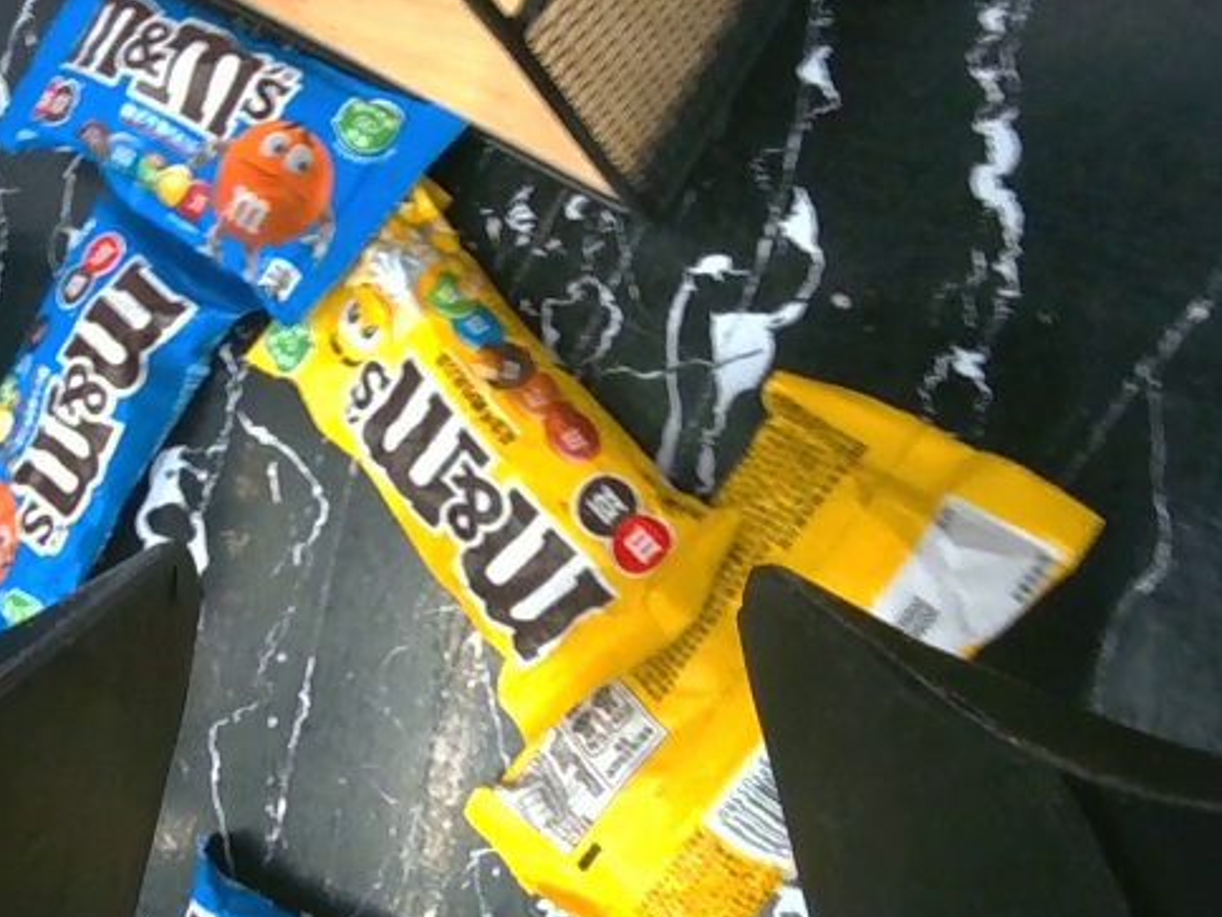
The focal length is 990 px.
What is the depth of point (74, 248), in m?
0.273
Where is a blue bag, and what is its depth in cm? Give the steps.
Position in the image: (266, 155)
Opposite edges: (163, 226), (275, 46)
Span in pixels = √((275 - 163)² + (226 - 46)²) = 212 px
Real span ≈ 5.4 cm
Distance = focal length × real span / span in pixels = 990 × 5.4 / 212 = 25.2 cm
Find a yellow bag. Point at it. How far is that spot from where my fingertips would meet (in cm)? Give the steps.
Where the fingertips would meet: at (457, 584), depth ≈ 14.9 cm
Yellow bag: at (518, 488), depth ≈ 20.8 cm
Ahead = object depth - fingertip depth = 20.8 - 14.9 = 5.9 cm
Right of the fingertips ≈ 1.2 cm
Down from the fingertips ≈ -1.2 cm
Distance = √(ahead² + right² + down²) = √(5.9² + 1.2² + (-1.2)²) = 6.1 cm
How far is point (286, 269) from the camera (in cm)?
23.9
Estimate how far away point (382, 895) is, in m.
0.245
